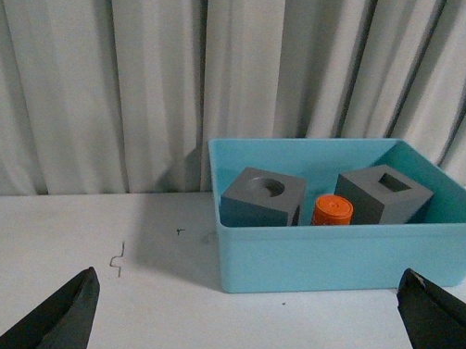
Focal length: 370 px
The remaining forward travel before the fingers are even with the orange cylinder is 0.301 m.
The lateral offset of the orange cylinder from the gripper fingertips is 0.143 m to the right.
